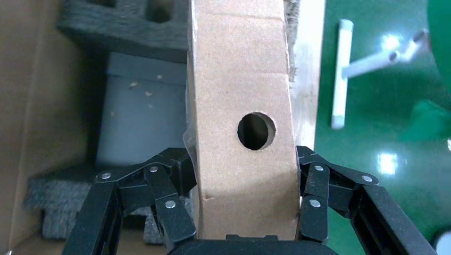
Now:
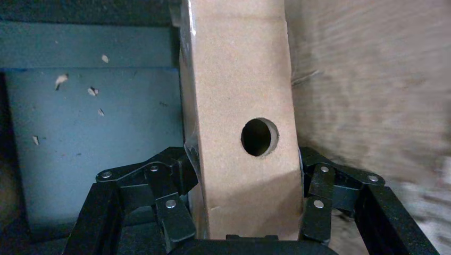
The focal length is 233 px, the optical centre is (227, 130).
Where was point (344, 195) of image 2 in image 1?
on the gripper
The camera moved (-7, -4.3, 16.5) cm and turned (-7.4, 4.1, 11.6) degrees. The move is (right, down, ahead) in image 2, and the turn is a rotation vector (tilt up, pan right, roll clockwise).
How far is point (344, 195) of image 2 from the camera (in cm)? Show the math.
Same point in image 1: it moves with the camera, so can't triangulate
Depth by eye ~ 11.0 cm
